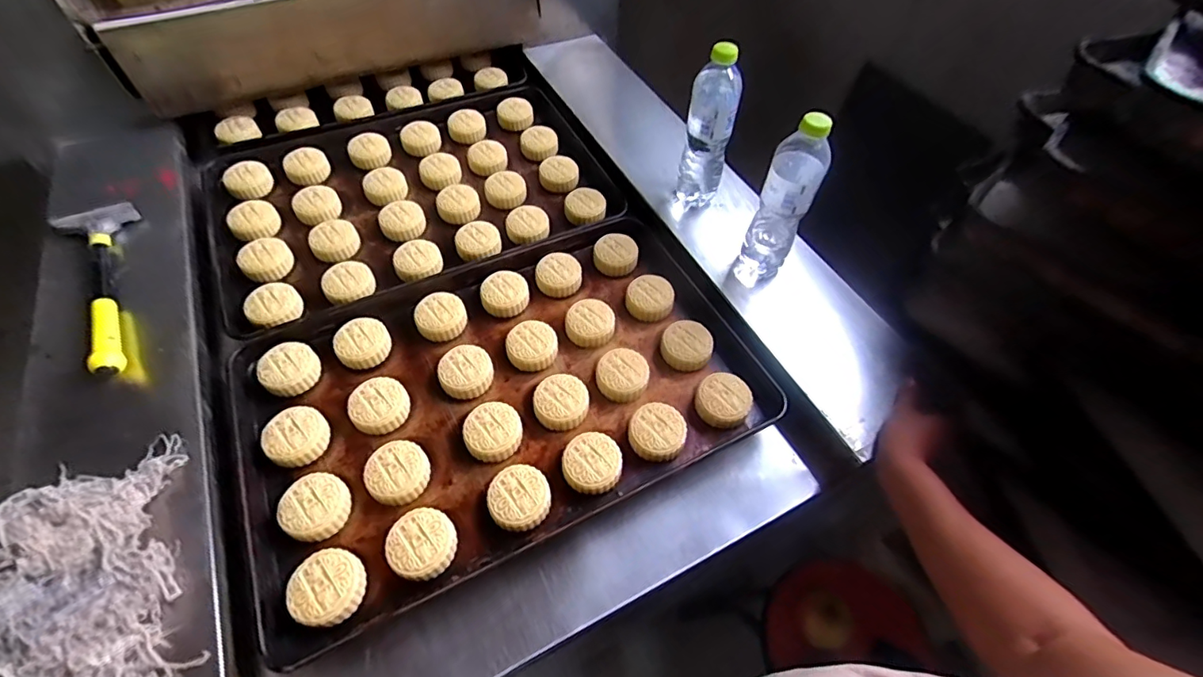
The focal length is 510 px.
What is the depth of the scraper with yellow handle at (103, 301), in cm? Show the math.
Edge pixels: (82, 212), (124, 372)
Real size ≈ 21.6 cm
Size in the image = √((124 - 82)² + (372 - 212)²) = 165 px
Distance from the camera = focal length · real size / size in the image = 510 · 21.6 / 165 = 66.8 cm
